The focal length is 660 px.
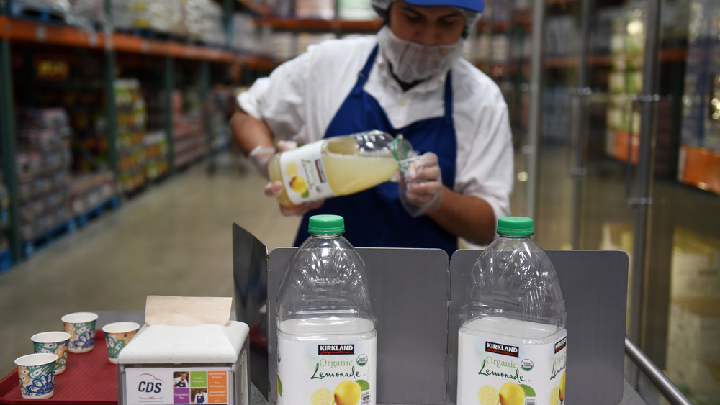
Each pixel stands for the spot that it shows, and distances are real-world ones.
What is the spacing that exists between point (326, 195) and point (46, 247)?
4.16 m

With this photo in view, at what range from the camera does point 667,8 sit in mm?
2732

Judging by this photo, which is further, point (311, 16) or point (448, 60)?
point (311, 16)

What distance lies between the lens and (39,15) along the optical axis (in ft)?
15.3

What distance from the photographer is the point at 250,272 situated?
1.14 metres

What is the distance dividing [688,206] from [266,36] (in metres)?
9.36

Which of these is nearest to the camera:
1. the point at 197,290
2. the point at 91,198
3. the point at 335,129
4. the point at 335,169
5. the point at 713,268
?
the point at 335,169

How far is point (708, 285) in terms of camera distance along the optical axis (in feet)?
8.07

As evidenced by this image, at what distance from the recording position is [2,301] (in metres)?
3.83

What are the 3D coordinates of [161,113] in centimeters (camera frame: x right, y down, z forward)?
(-252, -113, 832)

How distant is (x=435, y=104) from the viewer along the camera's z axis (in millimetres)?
1775

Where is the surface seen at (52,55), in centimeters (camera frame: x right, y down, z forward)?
(-300, -143, 640)

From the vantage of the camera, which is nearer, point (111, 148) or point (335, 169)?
point (335, 169)

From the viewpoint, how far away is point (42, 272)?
435 cm

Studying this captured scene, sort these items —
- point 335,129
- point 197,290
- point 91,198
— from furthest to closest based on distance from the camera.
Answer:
point 91,198 → point 197,290 → point 335,129

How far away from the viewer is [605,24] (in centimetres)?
369

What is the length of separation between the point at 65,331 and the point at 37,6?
3.71 m

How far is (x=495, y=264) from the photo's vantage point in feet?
3.56

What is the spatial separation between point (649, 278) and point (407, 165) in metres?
1.97

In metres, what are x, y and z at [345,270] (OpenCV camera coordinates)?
(-0.02, 0.11, 1.06)

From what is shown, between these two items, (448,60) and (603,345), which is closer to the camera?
(603,345)

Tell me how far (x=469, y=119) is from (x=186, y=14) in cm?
688

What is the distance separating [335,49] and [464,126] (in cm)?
44
